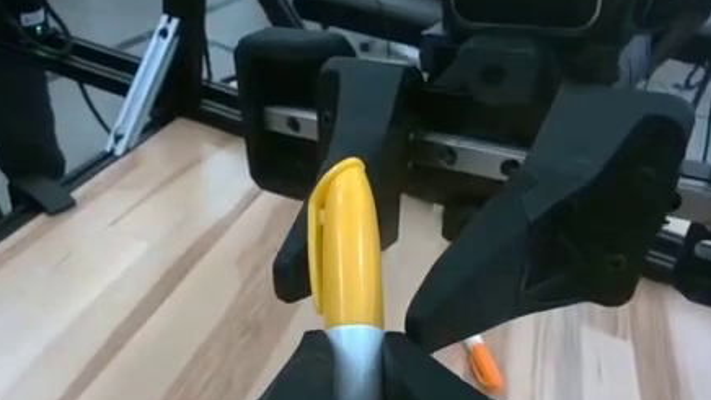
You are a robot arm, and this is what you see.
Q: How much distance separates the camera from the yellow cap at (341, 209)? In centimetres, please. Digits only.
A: 11.4
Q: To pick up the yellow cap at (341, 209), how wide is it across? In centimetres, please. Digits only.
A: 1.5
